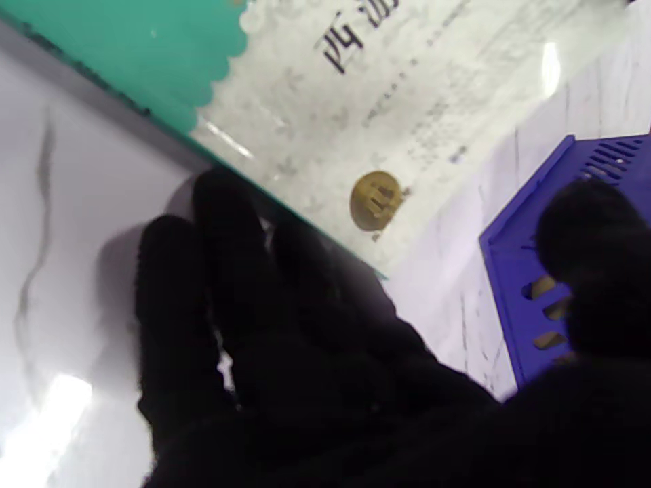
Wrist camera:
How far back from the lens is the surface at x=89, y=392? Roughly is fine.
0.11 m

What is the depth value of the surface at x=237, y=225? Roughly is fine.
0.10 m

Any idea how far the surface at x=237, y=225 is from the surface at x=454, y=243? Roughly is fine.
0.15 m

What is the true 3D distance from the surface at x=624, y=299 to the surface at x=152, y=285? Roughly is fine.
0.10 m

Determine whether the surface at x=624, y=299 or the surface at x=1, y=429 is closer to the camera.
The surface at x=624, y=299

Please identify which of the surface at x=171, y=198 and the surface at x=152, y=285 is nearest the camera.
The surface at x=152, y=285

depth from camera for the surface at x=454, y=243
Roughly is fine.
0.22 m

